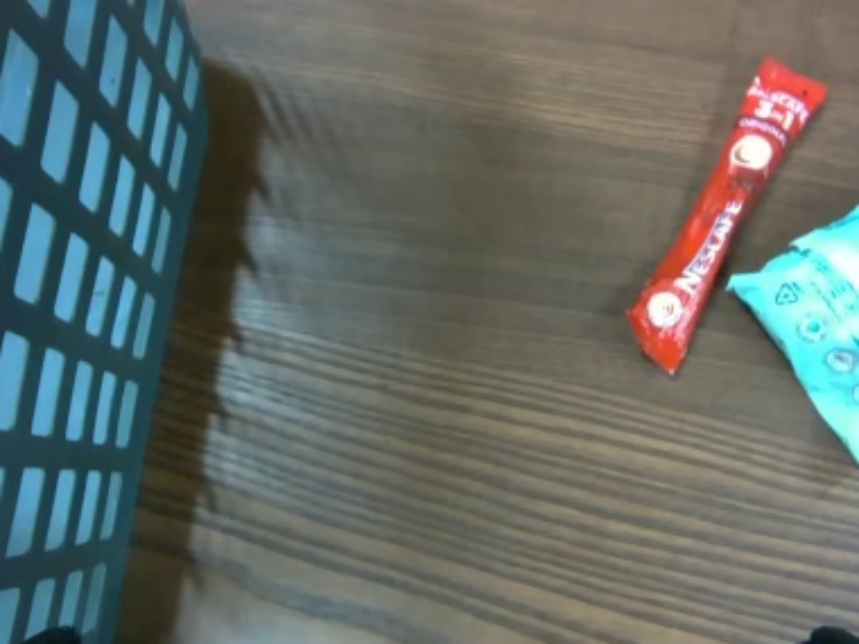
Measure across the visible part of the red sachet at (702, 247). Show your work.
True size ≈ 14.9 cm
Edge pixels: (646, 352), (796, 76)
Size in the image = sqrt((796 - 646)^2 + (352 - 76)^2) = 314 px
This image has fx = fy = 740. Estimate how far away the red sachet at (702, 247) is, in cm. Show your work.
Distance from the camera = focal length * true size / size in the image = 740 * 14.9 / 314 = 35.1 cm
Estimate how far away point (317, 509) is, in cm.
33.4
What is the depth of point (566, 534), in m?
0.327
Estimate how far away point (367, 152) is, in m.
0.355
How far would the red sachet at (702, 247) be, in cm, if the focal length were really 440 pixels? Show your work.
Distance from the camera = focal length * true size / size in the image = 440 * 14.9 / 314 = 20.9 cm
